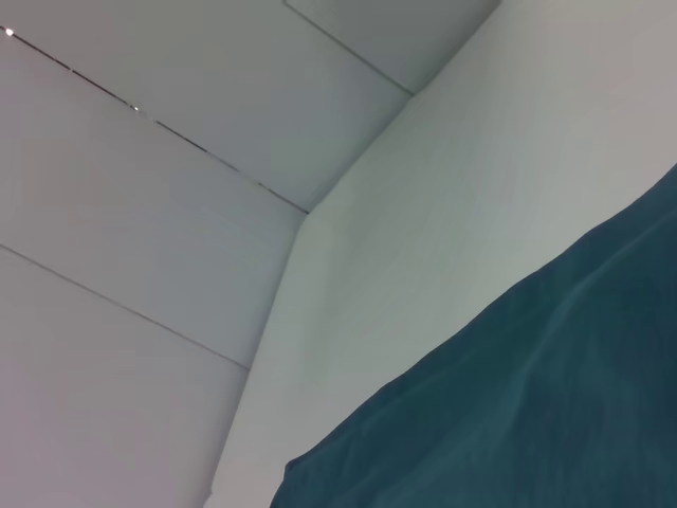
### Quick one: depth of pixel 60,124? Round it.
Roughly 112 cm.

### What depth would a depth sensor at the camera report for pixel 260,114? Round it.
Roughly 116 cm.

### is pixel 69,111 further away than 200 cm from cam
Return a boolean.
False

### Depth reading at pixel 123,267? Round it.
Roughly 106 cm.

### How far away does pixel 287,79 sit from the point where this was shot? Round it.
Roughly 110 cm.

